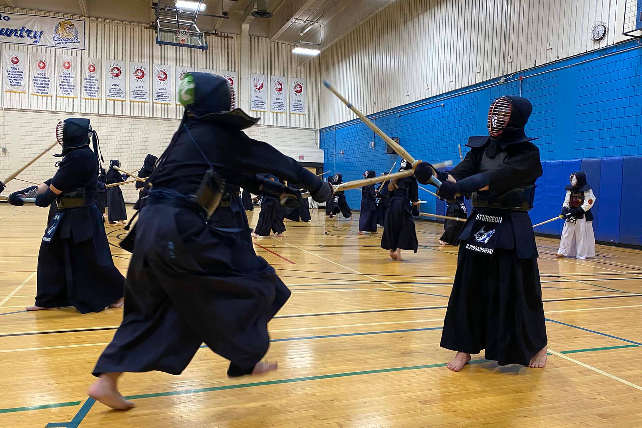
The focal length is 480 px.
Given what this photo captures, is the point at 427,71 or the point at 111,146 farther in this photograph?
the point at 111,146

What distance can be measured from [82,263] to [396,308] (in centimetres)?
307

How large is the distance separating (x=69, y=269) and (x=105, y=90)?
63.6 feet

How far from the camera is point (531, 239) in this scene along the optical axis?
3125 millimetres

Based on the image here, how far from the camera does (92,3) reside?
21.0m

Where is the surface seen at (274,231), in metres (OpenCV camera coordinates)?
(-1.12, 0.42, 11.62)

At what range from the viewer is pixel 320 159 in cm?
2514

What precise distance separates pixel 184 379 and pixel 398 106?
54.1 ft

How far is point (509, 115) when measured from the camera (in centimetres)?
305

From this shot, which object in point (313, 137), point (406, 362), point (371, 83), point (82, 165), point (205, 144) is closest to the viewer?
point (205, 144)

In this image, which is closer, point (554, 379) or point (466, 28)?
point (554, 379)

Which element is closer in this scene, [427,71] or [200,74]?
[200,74]

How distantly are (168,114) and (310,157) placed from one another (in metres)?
7.17

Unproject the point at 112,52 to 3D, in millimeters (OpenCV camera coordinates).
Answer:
(-9224, -7165, 21417)

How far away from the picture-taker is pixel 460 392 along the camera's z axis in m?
2.90

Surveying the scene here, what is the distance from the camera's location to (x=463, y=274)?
3.26m

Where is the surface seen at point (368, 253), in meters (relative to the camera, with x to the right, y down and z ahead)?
(0.92, 0.76, 9.29)

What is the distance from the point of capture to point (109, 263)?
461 cm

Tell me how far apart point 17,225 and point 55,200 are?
400 inches

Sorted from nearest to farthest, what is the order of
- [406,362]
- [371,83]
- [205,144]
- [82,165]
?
1. [205,144]
2. [406,362]
3. [82,165]
4. [371,83]

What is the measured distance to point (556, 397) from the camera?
112 inches

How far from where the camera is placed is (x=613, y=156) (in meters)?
10.6

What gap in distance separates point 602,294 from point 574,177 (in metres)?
3.99
